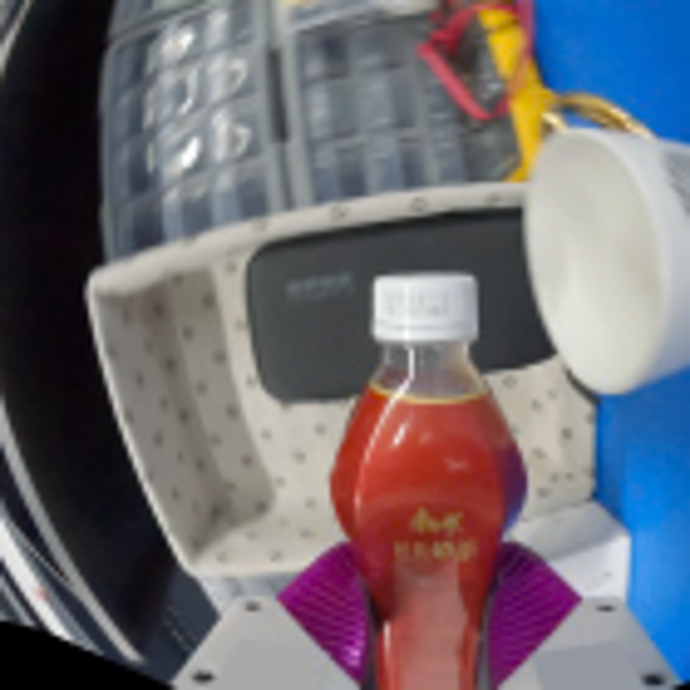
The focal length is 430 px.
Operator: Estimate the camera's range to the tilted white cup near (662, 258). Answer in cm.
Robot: 9 centimeters.
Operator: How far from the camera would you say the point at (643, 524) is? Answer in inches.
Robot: 9 inches.
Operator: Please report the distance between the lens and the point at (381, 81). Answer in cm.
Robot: 33 centimeters.
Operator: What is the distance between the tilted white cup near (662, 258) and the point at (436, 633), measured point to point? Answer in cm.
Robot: 12 centimeters.
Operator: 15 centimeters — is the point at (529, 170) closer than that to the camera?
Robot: No.
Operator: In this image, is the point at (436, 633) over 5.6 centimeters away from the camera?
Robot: Yes.
